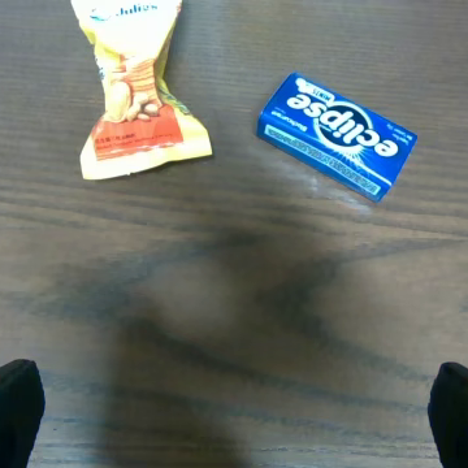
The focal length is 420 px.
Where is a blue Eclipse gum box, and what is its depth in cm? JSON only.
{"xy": [321, 128], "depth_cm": 21.6}
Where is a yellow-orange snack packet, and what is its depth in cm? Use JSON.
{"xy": [147, 131], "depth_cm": 21.0}
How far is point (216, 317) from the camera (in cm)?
19.9
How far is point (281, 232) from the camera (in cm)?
21.7
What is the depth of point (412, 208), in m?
0.23
